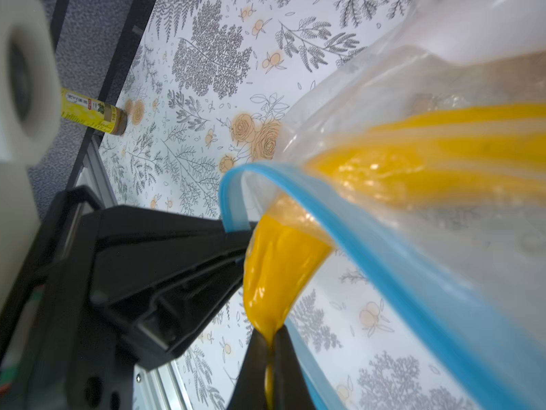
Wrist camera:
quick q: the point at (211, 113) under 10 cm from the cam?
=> No
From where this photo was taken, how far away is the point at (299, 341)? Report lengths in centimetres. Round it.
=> 18 cm
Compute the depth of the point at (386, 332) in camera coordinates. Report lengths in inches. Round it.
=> 6 in
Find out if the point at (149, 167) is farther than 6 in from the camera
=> Yes
